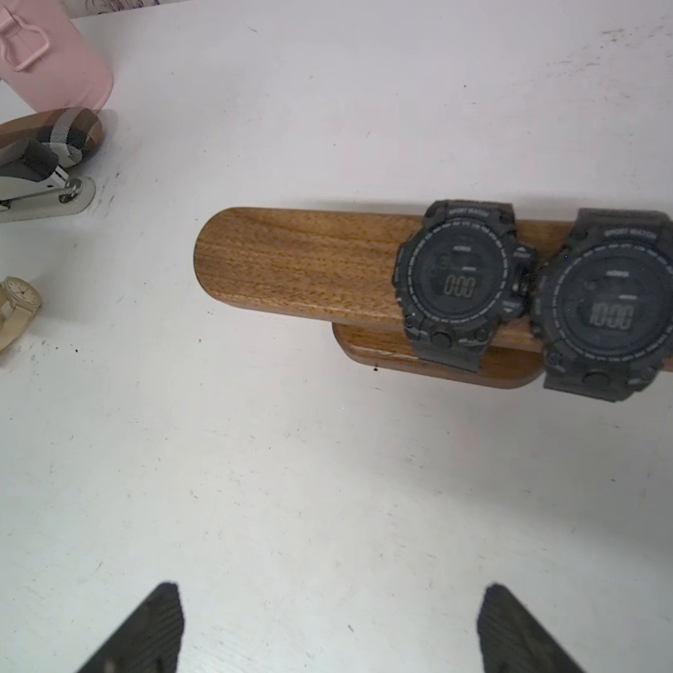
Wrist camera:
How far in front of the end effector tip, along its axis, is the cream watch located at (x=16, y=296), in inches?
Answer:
11.3 in
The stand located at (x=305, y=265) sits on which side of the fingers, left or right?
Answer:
left
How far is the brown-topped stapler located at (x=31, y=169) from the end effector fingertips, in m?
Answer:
0.437 m
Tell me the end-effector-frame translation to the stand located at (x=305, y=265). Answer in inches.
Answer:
left 0.4 in, then up 1.6 in, then forward 5.5 in
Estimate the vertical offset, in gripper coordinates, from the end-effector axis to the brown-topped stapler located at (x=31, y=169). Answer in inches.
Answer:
up 2.8 in
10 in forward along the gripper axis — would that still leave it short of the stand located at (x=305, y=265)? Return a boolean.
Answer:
false
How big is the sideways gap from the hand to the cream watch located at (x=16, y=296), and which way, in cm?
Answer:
left 27.0 cm
